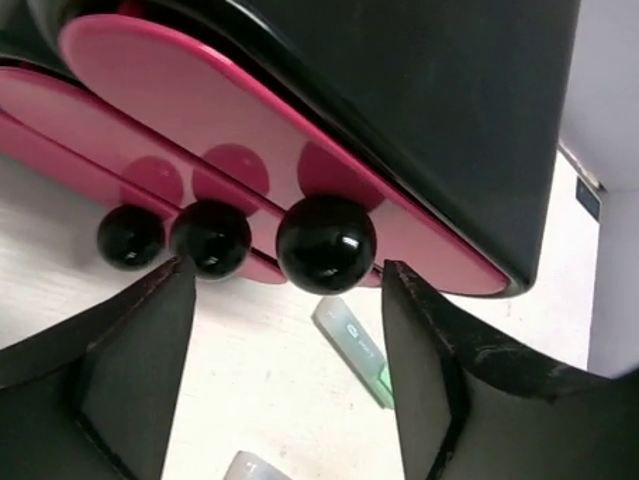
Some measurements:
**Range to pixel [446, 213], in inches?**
Roughly 6.4 in

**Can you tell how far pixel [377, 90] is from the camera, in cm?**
Roughly 13.4 cm

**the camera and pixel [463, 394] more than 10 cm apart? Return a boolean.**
False

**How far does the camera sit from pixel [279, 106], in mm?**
Roughly 123 mm

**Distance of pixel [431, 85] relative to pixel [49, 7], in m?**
Roughly 0.096 m

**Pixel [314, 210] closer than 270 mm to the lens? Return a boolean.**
True

